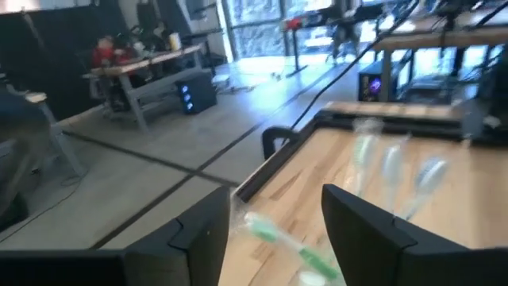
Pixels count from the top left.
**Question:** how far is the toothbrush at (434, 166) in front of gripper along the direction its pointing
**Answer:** For the fingertips to be even with the toothbrush at (434, 166), the arm must advance 10.1 cm.

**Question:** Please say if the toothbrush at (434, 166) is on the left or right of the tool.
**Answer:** To reach the toothbrush at (434, 166), the hand has to go right.

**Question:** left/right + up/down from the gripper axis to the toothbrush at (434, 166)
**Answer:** In gripper coordinates, pointing the fingers straight at the toothbrush at (434, 166) calls for a shift of 14.1 cm right and 3.5 cm down.

